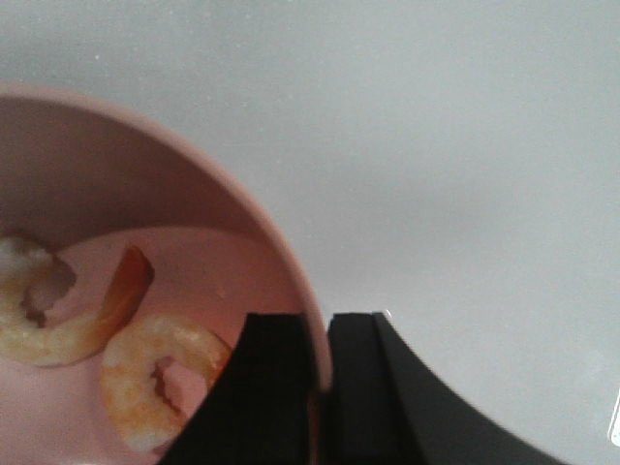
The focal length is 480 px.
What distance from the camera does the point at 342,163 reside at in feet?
0.525

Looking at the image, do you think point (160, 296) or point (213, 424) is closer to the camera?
point (213, 424)

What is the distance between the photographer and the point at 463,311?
169 mm

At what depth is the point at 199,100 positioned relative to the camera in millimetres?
155

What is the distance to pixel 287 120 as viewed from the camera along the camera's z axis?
157mm

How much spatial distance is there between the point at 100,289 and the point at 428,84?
0.413ft

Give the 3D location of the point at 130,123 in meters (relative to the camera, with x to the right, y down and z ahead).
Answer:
(-0.052, -0.029, 0.141)

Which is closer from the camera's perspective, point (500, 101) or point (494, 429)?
point (494, 429)

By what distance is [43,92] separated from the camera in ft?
0.480

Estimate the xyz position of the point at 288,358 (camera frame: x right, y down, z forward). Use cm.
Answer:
(-0.4, 2.6, 9.0)

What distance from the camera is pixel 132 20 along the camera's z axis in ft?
0.494

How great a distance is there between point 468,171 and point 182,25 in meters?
0.105

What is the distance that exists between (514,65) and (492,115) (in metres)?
0.018

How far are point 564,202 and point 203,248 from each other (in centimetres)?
12.4

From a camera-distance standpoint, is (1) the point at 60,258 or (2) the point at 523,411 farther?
(2) the point at 523,411

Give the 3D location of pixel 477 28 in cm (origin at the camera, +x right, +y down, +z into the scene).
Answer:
(5.6, -6.3, 15.8)

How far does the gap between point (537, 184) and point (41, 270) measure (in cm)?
16.5

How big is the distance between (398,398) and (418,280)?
0.093 meters

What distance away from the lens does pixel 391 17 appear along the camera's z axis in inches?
6.14

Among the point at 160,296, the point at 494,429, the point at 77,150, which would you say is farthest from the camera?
the point at 160,296

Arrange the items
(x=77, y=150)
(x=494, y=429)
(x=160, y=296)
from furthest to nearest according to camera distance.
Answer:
1. (x=160, y=296)
2. (x=77, y=150)
3. (x=494, y=429)

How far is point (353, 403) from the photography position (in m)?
0.081

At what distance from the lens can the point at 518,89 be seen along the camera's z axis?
0.529 ft
